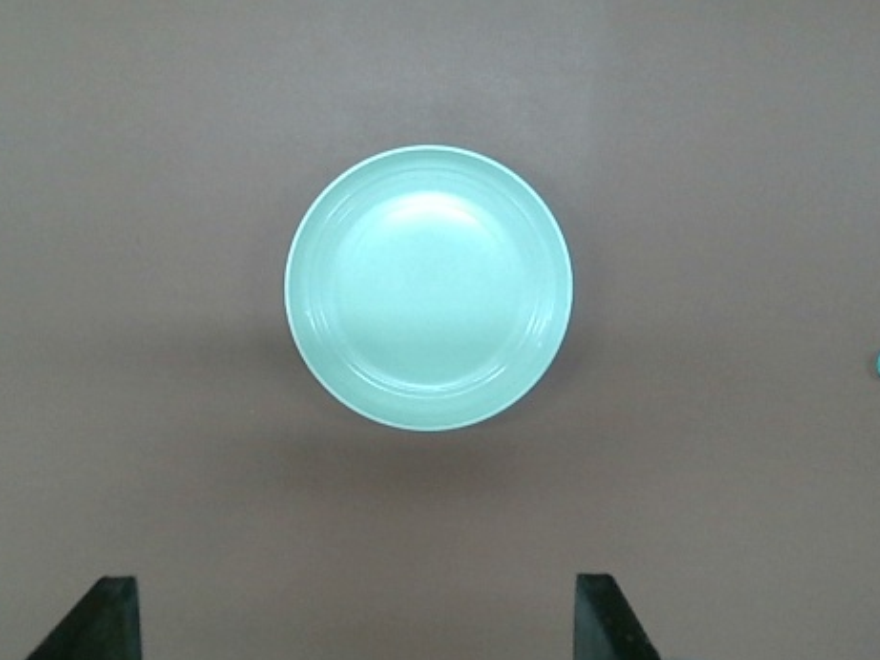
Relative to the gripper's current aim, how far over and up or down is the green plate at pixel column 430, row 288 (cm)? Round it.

right 3 centimeters, up 5 centimeters

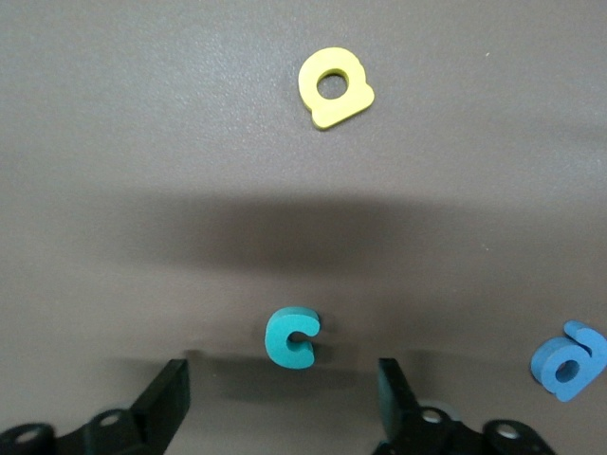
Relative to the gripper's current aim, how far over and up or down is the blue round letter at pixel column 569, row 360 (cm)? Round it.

right 13 centimeters, up 0 centimeters

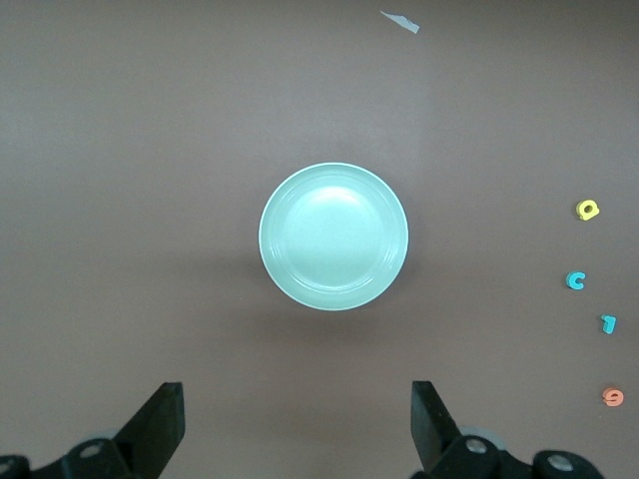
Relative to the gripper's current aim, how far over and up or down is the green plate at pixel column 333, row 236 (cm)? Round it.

right 3 centimeters, up 4 centimeters

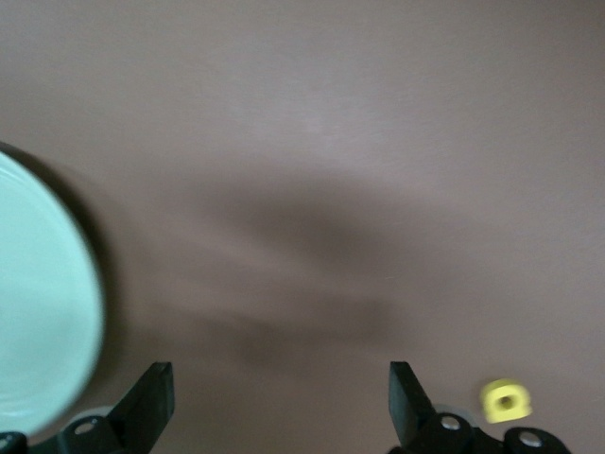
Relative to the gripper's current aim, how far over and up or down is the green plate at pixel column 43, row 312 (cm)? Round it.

left 16 centimeters, up 0 centimeters

